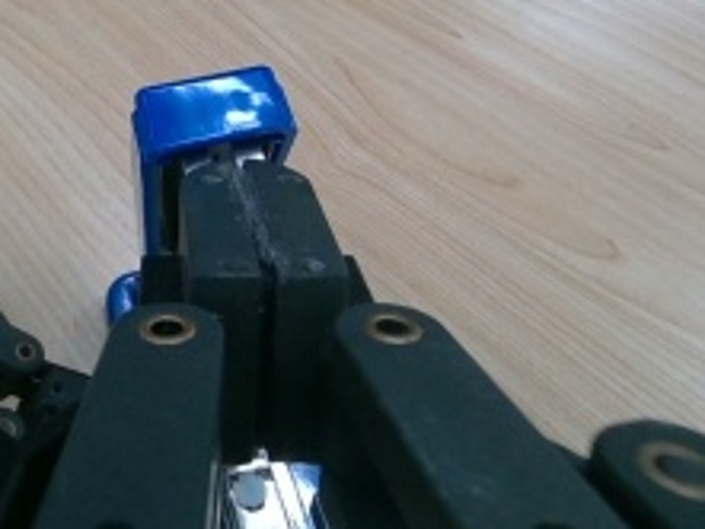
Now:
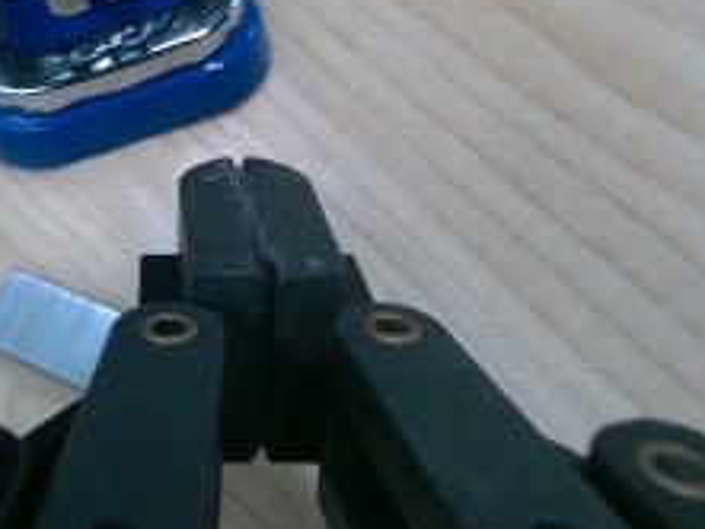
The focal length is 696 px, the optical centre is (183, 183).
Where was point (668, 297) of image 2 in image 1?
out of view
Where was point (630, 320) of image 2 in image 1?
out of view
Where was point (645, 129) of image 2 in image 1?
out of view
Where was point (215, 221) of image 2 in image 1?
on the gripper
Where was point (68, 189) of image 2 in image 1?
out of view
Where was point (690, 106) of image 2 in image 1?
out of view
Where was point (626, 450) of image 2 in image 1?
on the gripper
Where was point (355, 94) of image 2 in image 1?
out of view
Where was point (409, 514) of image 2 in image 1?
on the gripper
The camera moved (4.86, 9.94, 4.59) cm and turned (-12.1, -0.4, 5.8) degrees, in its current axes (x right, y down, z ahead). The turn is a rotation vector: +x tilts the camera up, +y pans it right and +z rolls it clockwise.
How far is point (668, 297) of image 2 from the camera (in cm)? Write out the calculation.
In image 1: out of view, so can't triangulate
Depth by eye: about 10.4 cm
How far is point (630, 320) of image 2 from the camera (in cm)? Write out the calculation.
In image 1: out of view, so can't triangulate
Depth by eye: about 10.3 cm
